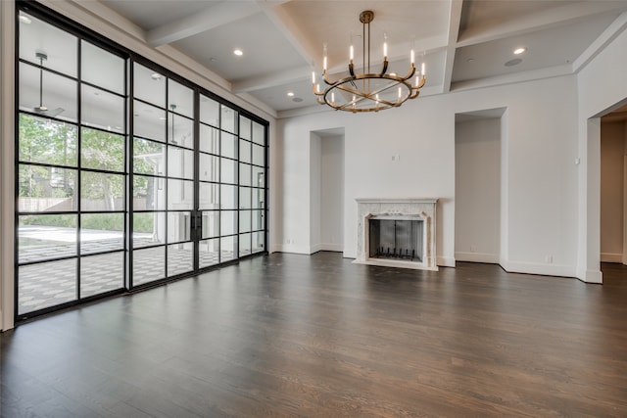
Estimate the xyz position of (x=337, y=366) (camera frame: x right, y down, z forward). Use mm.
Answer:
(184, 1212, 2100)

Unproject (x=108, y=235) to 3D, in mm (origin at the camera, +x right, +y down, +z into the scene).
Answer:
(-2802, 361, 3730)

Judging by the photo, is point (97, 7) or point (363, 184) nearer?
point (97, 7)

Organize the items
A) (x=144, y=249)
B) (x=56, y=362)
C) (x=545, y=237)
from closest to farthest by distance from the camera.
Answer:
(x=56, y=362)
(x=144, y=249)
(x=545, y=237)

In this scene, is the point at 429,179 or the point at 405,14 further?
the point at 429,179

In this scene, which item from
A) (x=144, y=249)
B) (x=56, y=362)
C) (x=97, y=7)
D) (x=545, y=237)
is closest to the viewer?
(x=56, y=362)

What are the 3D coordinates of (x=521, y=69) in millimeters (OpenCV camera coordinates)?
(3756, -2510, 4930)

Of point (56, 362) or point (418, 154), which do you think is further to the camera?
point (418, 154)

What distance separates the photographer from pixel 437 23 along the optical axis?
3.72 m

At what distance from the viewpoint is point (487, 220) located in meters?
5.93

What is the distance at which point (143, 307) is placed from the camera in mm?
3307

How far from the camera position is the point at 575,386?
6.14 ft

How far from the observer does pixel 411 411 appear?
5.39 ft

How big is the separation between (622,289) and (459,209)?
2728 mm

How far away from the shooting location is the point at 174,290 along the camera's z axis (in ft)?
13.2

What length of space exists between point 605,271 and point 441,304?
430 centimetres

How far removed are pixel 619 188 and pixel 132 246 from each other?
30.8 ft

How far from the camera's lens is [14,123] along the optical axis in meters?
2.73

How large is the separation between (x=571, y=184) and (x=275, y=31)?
5550mm

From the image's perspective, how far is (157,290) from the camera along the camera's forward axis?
4008mm

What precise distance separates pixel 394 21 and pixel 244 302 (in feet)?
13.9

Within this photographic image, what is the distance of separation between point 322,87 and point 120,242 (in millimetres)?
4471

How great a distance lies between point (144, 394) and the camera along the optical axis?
180 centimetres
